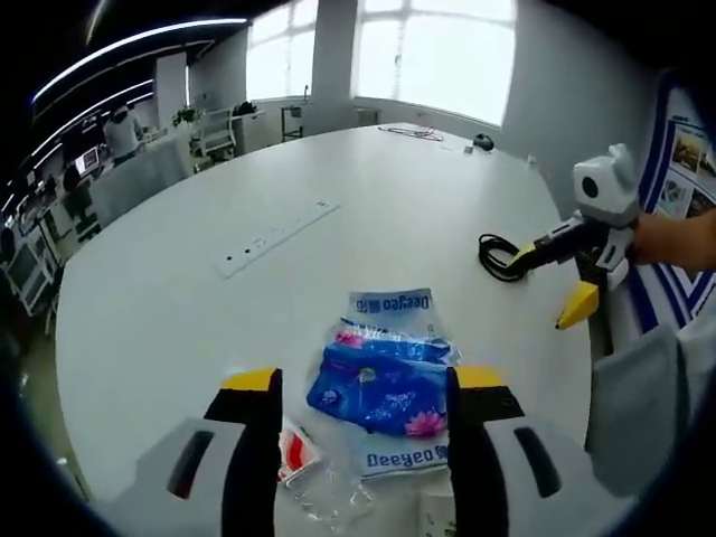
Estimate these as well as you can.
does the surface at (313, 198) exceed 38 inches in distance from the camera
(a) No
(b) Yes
(a) No
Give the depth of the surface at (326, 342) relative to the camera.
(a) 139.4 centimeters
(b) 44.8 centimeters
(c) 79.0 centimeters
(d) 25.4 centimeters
(d) 25.4 centimeters
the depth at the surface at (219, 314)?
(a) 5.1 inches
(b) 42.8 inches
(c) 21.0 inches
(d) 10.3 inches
(d) 10.3 inches
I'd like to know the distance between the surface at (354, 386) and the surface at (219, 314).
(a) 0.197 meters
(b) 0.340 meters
(a) 0.197 meters
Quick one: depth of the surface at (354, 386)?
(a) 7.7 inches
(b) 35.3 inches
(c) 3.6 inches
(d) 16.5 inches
(a) 7.7 inches
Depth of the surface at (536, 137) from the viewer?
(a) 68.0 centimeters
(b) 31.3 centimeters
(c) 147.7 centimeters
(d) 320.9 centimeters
(c) 147.7 centimeters
